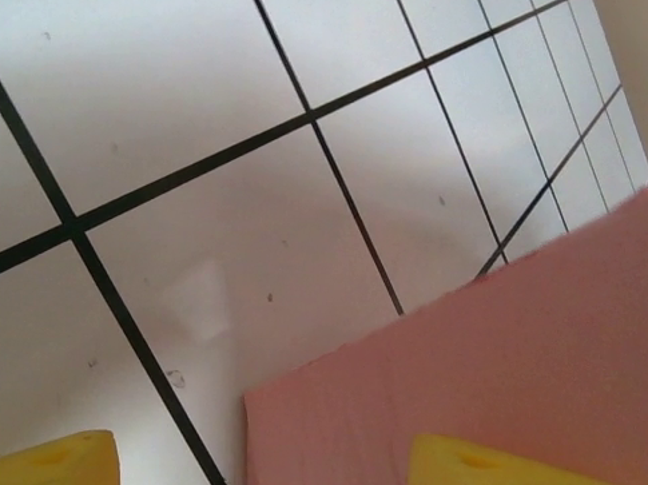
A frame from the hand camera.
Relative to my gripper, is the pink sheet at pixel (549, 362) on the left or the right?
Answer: right
